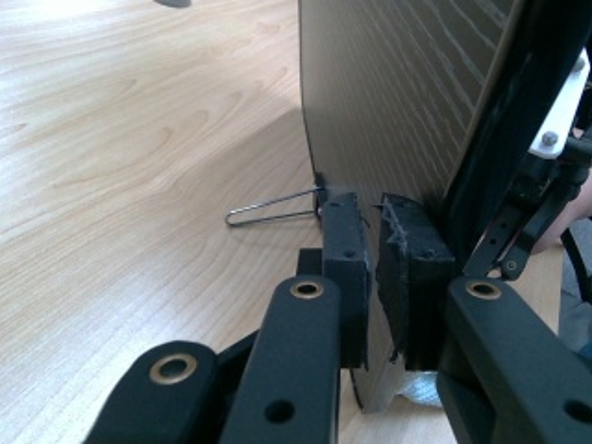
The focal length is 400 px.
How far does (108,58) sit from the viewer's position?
1.200 feet

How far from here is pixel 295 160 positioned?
35.0 cm

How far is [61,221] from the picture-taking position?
9.93 inches

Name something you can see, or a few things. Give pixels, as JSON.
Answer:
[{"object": "thin wire clip handle", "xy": [272, 208]}]

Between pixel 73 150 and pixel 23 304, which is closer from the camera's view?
pixel 23 304

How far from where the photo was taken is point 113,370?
20.7cm

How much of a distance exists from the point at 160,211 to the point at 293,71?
0.25m

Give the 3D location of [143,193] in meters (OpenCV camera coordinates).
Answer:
(-0.103, -0.020, 0.282)

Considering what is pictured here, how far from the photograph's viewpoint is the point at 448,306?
0.234 feet

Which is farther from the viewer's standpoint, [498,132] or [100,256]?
[100,256]

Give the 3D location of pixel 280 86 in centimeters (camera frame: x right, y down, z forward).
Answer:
(-1.5, -14.1, 41.8)

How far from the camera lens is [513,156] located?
6.9 centimetres

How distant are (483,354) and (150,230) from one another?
0.789 feet

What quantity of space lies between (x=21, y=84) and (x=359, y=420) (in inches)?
13.23

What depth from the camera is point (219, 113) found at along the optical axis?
36.1 centimetres

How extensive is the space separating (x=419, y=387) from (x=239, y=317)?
11.3cm

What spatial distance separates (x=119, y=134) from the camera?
1.023ft
